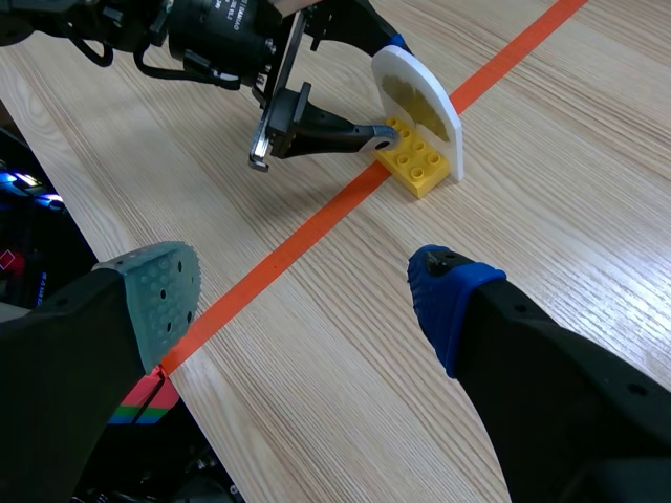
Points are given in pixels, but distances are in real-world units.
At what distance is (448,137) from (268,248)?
163mm

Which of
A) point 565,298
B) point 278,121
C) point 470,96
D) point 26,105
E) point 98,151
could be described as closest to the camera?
point 278,121

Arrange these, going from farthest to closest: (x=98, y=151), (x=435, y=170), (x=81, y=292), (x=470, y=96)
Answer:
1. (x=98, y=151)
2. (x=470, y=96)
3. (x=435, y=170)
4. (x=81, y=292)

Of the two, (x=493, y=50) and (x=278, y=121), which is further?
(x=493, y=50)

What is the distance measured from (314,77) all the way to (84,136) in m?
0.256

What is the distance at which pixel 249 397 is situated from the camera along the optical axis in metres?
0.297

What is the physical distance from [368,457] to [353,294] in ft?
0.362

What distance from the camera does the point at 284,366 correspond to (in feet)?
0.984

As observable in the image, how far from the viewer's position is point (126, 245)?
1.214 ft

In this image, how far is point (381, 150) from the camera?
0.317 meters

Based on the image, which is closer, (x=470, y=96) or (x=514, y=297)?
(x=514, y=297)

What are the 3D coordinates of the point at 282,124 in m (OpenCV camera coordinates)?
(-0.036, -0.076, 0.249)

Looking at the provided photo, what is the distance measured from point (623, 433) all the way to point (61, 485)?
4.00 inches

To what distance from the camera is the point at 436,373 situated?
276 millimetres

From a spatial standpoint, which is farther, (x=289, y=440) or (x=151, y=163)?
(x=151, y=163)

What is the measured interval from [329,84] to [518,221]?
0.214m

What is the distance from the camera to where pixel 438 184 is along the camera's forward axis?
32.5cm

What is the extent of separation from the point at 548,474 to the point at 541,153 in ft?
0.947

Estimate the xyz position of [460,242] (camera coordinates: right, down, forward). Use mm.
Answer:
(88, -5, 305)

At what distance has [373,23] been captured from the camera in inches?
11.32

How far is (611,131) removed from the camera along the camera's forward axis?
1.017 ft

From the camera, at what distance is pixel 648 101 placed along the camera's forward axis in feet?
1.025

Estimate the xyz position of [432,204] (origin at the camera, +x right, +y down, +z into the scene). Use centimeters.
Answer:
(7.1, -3.5, 32.0)
